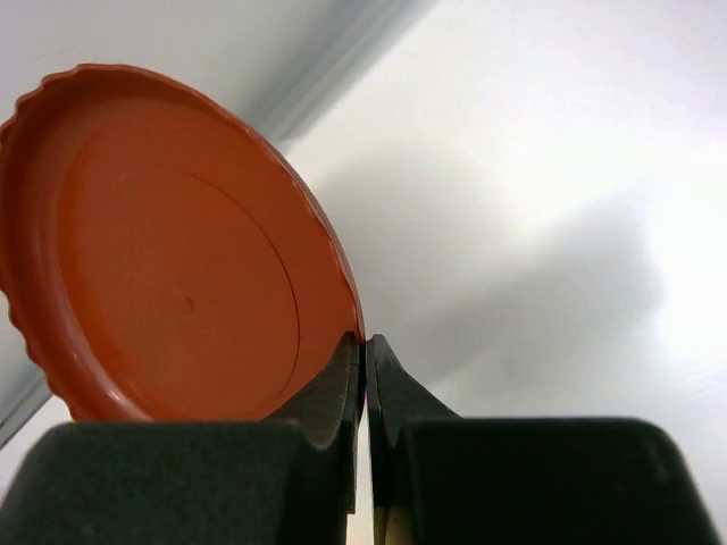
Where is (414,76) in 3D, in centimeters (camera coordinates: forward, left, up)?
(33.8, -3.2, 15.3)

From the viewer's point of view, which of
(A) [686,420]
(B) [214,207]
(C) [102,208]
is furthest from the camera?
(A) [686,420]

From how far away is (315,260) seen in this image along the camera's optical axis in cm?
15.1

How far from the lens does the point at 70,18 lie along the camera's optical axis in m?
0.27

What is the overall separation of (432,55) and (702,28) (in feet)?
0.54

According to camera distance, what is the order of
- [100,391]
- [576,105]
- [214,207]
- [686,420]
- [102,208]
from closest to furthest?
[214,207], [102,208], [100,391], [686,420], [576,105]

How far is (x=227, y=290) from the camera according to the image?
0.561 feet

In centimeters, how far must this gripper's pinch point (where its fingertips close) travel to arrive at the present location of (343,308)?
1.3

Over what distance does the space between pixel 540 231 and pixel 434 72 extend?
0.14 m

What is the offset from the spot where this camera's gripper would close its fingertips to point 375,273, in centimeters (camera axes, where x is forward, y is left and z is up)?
(20.5, -0.6, 2.5)

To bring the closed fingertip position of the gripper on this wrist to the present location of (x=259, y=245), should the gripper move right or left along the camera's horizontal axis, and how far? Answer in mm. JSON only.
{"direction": "left", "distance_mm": 37}

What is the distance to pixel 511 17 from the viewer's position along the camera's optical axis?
30.0 centimetres

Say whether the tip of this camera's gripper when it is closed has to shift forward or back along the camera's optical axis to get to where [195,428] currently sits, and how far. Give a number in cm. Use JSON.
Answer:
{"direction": "back", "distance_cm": 11.5}

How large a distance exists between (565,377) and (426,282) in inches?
4.47

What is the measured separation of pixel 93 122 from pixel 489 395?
0.27 metres

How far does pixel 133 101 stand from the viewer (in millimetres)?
158

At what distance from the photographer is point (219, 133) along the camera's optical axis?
5.91 inches

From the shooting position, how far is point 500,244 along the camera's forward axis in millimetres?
305

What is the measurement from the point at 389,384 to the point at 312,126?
33.3cm

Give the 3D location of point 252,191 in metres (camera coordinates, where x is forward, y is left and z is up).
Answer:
(0.152, 0.041, 0.030)

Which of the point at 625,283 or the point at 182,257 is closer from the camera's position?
the point at 182,257

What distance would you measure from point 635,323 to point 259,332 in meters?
0.22

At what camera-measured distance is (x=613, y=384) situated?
0.885 feet

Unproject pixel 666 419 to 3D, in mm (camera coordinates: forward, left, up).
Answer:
(256, -171, -82)

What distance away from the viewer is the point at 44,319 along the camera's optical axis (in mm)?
204

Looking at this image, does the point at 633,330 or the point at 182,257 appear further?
the point at 633,330

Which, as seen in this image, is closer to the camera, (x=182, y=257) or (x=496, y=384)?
(x=182, y=257)
